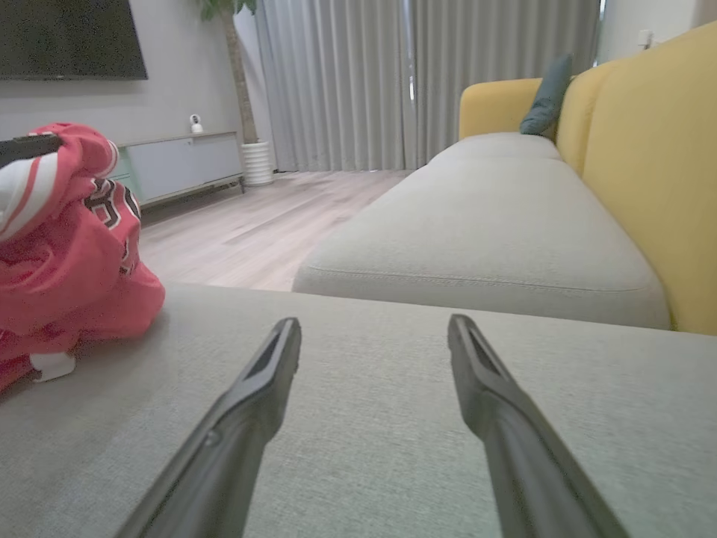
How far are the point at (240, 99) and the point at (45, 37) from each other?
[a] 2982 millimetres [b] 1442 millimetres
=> [b] 1442 millimetres
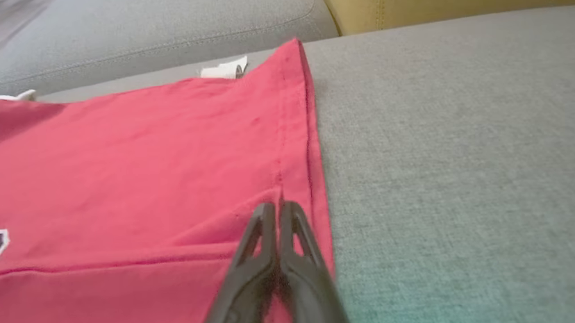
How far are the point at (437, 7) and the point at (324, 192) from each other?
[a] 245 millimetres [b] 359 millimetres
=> [b] 359 millimetres
